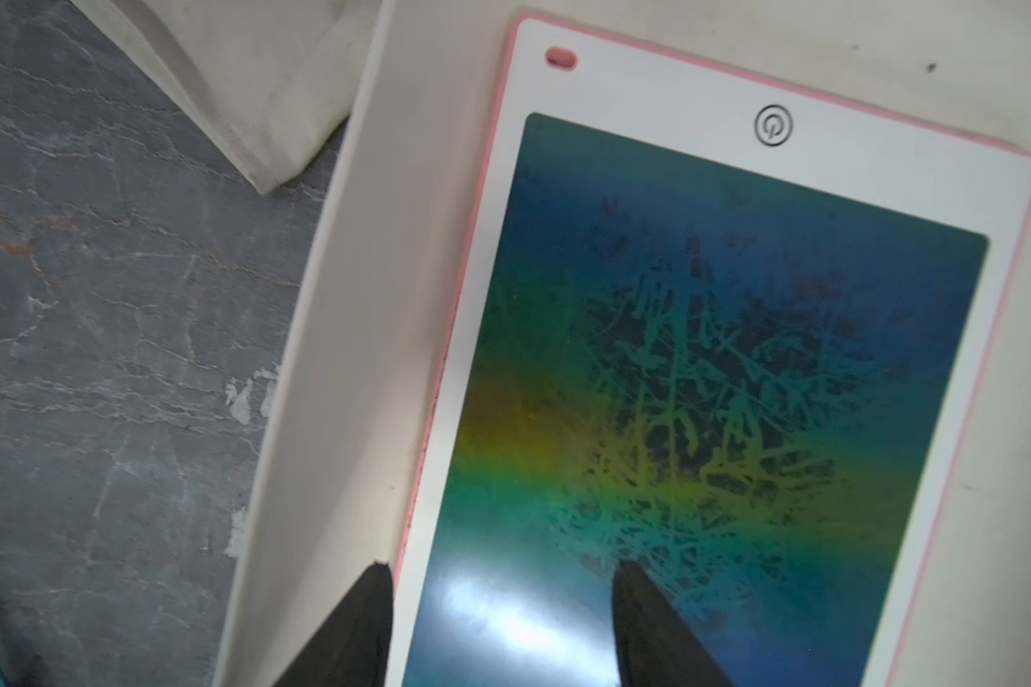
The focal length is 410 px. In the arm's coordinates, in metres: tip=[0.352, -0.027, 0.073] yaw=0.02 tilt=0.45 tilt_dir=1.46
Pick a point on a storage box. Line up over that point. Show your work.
Storage box: at (958, 64)
Spot straight below the gripper: (485, 503)
Error right in the image ≈ 0.161 m
Error up in the image ≈ 0.141 m
Image right, in the arm's axes = (cos(yaw), sin(yaw)) = (cos(0.02), sin(0.02)) = (1.000, 0.020)
Image up, in the arm's axes = (-sin(yaw), cos(yaw)) = (-0.020, 1.000)
Move = error right × image right + error up × image up = 0.161 × (1.000, 0.020) + 0.141 × (-0.020, 1.000) = (0.158, 0.144) m
New position = tip + move = (0.352, -0.027) + (0.158, 0.144) = (0.510, 0.117) m
Distance to move = √(0.158² + 0.144²) = 0.214 m
Lined up already (within 0.02 m)? 0.214 ≥ 0.02, so no
